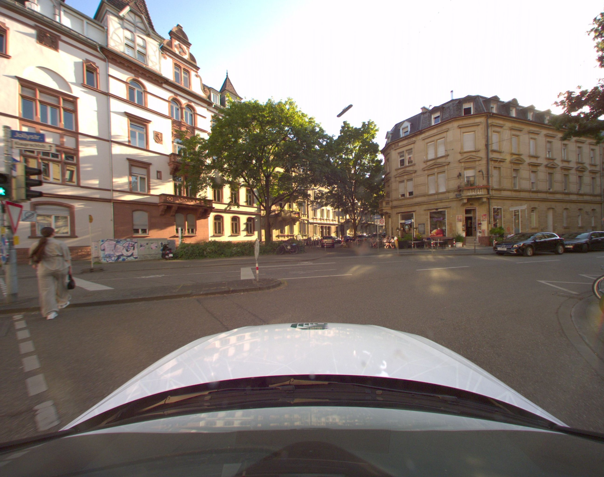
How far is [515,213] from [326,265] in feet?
78.1

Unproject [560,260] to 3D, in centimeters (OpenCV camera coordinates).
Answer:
(1304, 118, 1158)

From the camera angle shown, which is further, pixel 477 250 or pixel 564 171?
pixel 564 171

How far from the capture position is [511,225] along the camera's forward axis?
2244cm

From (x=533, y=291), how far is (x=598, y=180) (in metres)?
37.6

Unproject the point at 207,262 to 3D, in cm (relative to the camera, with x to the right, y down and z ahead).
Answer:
(-673, 168, 1541)

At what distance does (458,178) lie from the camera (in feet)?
72.3

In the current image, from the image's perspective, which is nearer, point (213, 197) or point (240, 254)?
point (240, 254)

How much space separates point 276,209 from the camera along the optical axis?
114 feet

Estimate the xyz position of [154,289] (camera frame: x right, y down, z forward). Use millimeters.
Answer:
(-4213, 1442, 6277)

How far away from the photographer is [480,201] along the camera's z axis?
21450 mm

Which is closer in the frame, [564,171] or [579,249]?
[579,249]

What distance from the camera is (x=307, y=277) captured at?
811 cm

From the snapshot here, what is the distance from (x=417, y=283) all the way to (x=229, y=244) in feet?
63.5

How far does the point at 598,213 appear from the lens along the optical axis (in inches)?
1089

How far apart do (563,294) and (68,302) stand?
11.3 metres

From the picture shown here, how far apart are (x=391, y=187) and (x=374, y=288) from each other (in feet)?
80.1

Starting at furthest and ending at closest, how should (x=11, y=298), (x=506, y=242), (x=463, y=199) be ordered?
(x=463, y=199) → (x=506, y=242) → (x=11, y=298)

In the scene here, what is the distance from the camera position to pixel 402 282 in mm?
7306

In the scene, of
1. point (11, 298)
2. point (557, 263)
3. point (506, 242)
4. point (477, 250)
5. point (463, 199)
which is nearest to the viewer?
point (11, 298)

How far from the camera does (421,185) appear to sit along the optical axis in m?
24.8

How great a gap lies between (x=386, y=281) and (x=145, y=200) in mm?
22334

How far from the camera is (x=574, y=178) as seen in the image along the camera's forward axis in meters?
26.0
